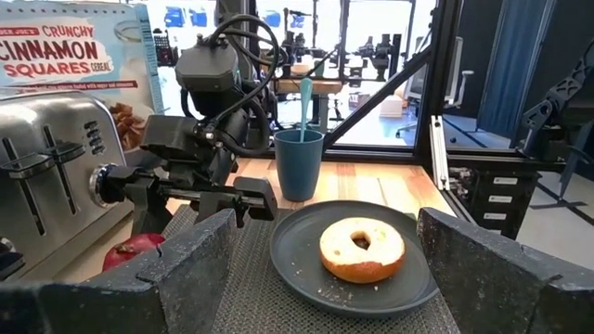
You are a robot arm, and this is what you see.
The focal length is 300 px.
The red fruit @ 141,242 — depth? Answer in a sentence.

The photo places the red fruit @ 141,242 at a depth of 9.8 in.

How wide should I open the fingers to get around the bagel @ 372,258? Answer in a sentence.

In reality, the bagel @ 372,258 is 3.6 in wide.

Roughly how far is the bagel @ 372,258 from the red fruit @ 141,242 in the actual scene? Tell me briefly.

Straight-line distance, the bagel @ 372,258 to the red fruit @ 141,242: 8.6 in.

